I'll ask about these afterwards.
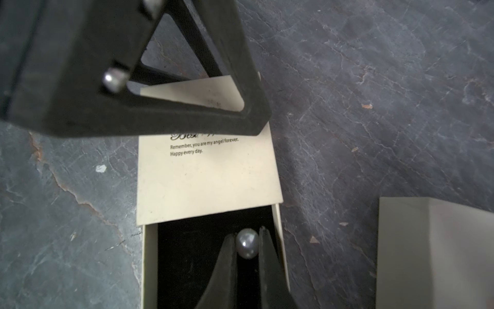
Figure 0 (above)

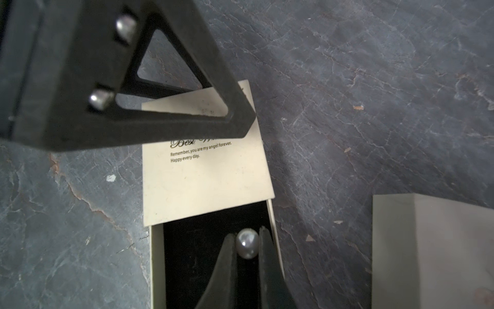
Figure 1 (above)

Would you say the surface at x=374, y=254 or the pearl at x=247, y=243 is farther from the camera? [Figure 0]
the surface at x=374, y=254
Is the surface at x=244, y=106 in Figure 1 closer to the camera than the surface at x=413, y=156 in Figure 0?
yes
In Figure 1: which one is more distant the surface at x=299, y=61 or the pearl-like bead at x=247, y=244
the surface at x=299, y=61
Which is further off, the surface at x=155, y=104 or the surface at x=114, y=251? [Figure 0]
the surface at x=114, y=251
